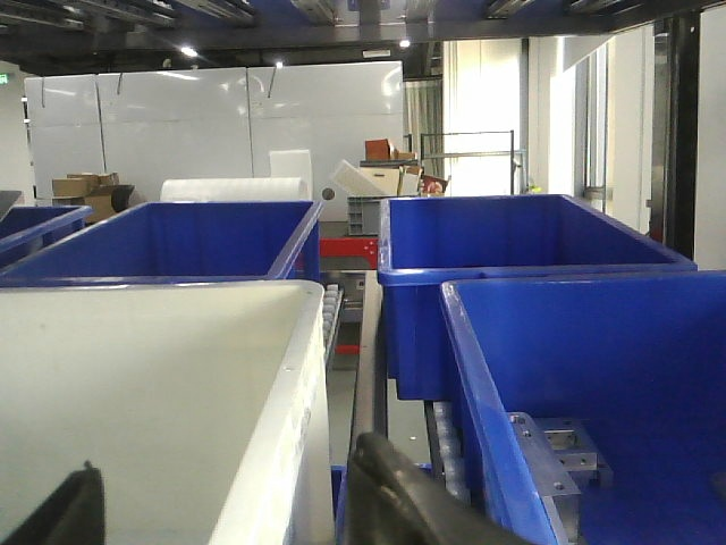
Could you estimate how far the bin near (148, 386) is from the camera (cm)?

45.9 centimeters

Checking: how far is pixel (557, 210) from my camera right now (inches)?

39.4 inches

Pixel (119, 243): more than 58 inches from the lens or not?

No

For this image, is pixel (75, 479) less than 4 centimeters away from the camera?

No

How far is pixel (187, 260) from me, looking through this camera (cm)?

108.8 centimeters

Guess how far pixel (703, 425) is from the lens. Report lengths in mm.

593 millimeters

